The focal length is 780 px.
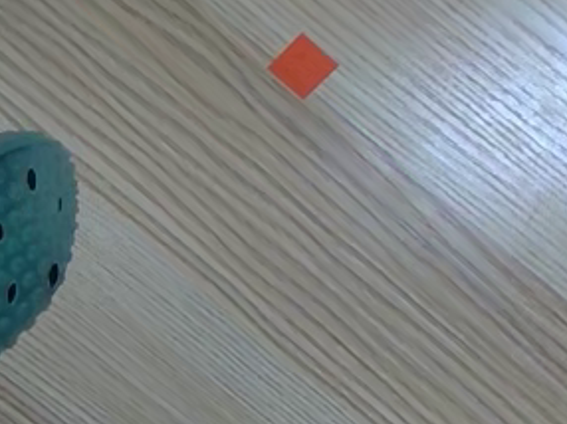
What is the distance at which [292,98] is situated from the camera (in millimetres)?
303

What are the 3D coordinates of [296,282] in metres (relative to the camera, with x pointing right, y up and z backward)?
(0.005, -0.026, -0.294)

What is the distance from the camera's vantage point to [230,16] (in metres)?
0.306

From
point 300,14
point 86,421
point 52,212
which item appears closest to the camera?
point 52,212

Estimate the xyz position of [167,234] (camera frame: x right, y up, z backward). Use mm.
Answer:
(-41, -8, -295)

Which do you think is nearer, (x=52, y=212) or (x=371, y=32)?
(x=52, y=212)

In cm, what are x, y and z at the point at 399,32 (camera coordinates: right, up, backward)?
(4.7, 7.3, -30.9)

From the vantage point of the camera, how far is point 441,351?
0.293m

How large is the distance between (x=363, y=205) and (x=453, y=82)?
63mm

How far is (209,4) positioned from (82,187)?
0.278 feet

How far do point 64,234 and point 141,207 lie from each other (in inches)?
6.72

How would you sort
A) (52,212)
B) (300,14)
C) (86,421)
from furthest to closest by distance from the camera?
(300,14) → (86,421) → (52,212)

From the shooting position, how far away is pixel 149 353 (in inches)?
11.39

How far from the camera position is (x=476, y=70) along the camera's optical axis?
30.8cm

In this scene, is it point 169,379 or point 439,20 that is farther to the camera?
point 439,20

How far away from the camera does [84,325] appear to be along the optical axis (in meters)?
0.290

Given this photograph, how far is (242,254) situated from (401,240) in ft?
0.197

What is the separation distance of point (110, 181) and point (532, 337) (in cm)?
17.0

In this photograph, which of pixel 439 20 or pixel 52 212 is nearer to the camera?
pixel 52 212

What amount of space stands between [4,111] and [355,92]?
0.427 ft

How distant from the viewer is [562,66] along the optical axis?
1.017 ft

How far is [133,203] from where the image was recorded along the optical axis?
29.6 centimetres

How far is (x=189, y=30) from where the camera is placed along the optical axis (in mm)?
305
